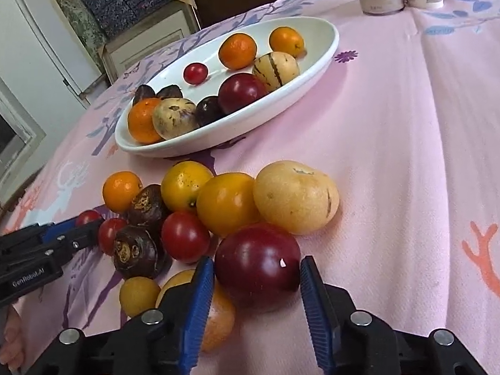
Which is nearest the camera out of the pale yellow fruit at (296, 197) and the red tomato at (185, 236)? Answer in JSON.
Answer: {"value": "pale yellow fruit"}
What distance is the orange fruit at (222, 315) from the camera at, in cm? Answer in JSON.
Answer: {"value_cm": 12.2}
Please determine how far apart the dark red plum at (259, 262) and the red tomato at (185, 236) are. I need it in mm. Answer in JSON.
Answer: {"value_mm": 59}
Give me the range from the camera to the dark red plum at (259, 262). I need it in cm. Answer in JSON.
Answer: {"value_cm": 11.4}
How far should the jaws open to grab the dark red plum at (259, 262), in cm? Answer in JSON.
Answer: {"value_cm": 3.8}
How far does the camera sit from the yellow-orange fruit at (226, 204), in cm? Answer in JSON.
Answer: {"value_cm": 15.0}
